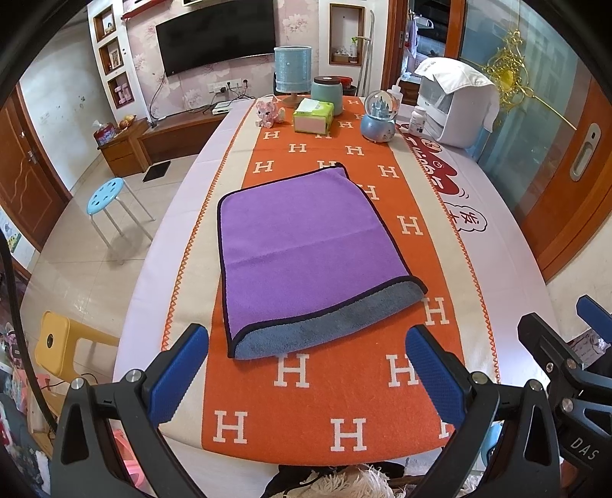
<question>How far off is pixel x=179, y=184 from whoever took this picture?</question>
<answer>1720 millimetres</answer>
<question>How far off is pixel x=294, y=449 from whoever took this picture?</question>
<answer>222 millimetres</answer>
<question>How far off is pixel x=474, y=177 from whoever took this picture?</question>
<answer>536 millimetres</answer>
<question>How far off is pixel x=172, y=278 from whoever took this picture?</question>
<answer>363 millimetres</answer>
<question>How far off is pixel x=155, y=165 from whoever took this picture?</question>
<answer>1951 millimetres</answer>
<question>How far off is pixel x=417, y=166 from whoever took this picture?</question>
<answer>535 millimetres</answer>
